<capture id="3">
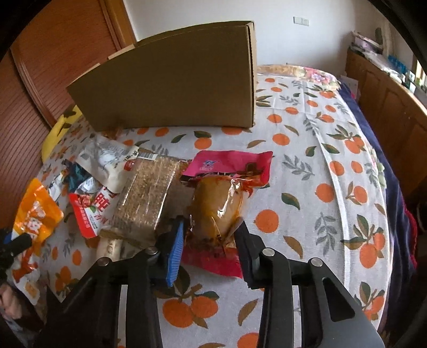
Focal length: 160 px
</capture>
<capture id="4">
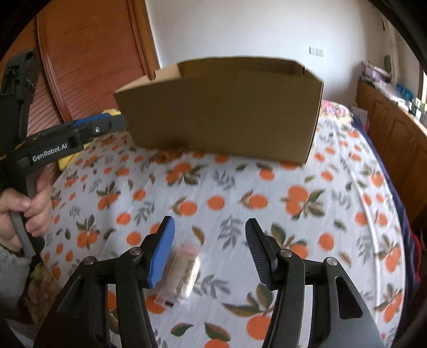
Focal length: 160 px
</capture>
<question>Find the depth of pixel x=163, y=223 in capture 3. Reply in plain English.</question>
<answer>Pixel x=163, y=223 in capture 3 has a depth from the camera of 128 mm.</answer>
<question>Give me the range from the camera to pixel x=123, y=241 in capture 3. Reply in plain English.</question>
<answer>From the lens, pixel x=123, y=241 in capture 3 is about 135 mm away.</answer>
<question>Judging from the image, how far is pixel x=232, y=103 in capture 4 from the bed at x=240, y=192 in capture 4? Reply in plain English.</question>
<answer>Pixel x=232, y=103 in capture 4 and the bed at x=240, y=192 in capture 4 sit about 106 mm from each other.</answer>
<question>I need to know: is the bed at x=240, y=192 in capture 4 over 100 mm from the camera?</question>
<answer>Yes.</answer>
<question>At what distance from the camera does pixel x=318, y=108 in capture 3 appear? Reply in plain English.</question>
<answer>Pixel x=318, y=108 in capture 3 is at a depth of 201 mm.</answer>
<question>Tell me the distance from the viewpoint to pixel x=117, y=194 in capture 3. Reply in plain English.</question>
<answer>From where the picture was taken, pixel x=117, y=194 in capture 3 is about 151 mm away.</answer>
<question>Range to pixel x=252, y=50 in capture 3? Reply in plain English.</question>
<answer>The image puts pixel x=252, y=50 in capture 3 at a depth of 112 mm.</answer>
